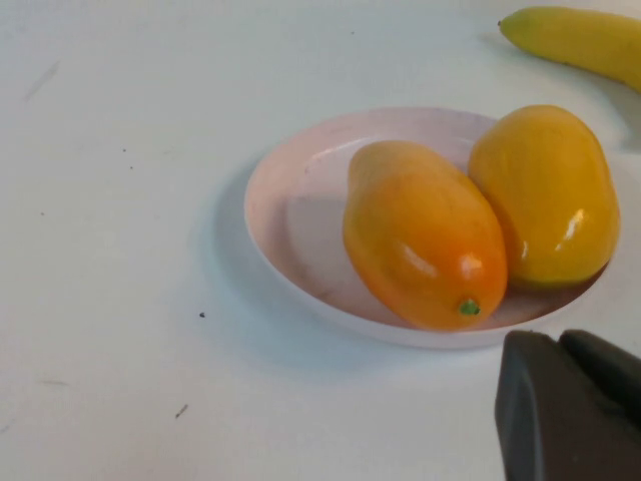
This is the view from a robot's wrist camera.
Give your best guess for how wide the fruit near <424, 237> is. Answer: Best guess: 6 centimeters.
Depth estimate for the banana, please. Answer: Roughly 44 centimeters.
Pick the farther one: the fruit near <424, 237> or the pink plate. Answer: Looks like the pink plate.
